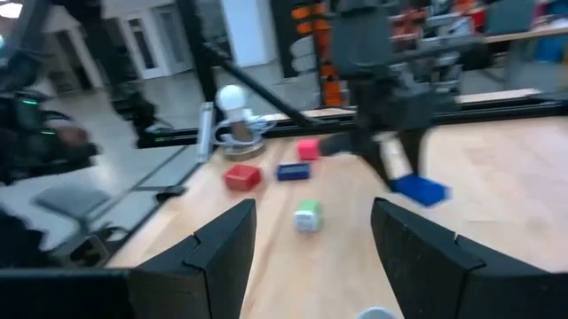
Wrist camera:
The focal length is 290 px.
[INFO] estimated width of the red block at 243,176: 6.6 centimetres
